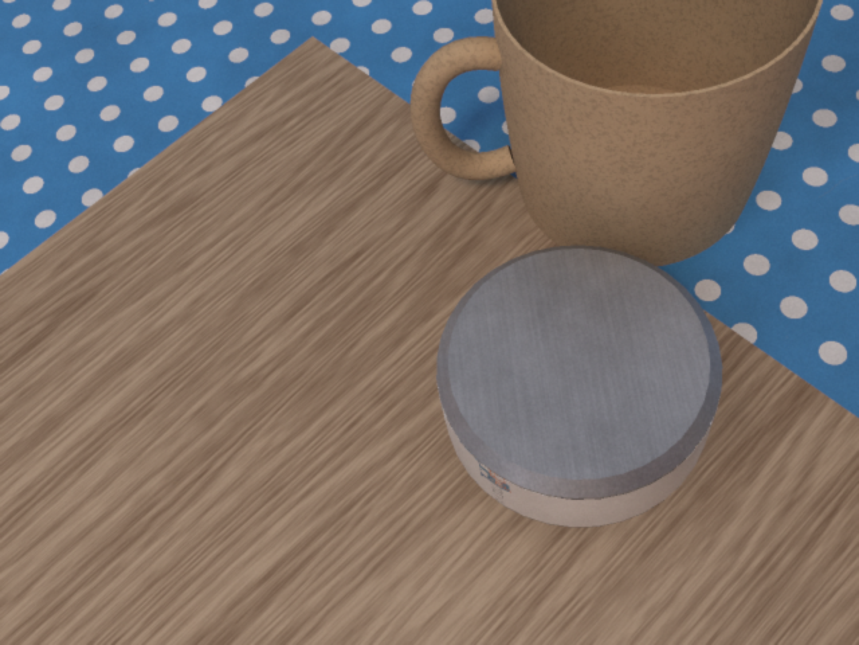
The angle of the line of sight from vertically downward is 30 degrees.
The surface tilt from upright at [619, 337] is 90 degrees.
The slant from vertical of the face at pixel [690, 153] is 2 degrees.
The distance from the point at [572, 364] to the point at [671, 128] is 73 millimeters.
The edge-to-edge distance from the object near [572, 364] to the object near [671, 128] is 11 millimeters.
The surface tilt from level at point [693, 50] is 85 degrees.
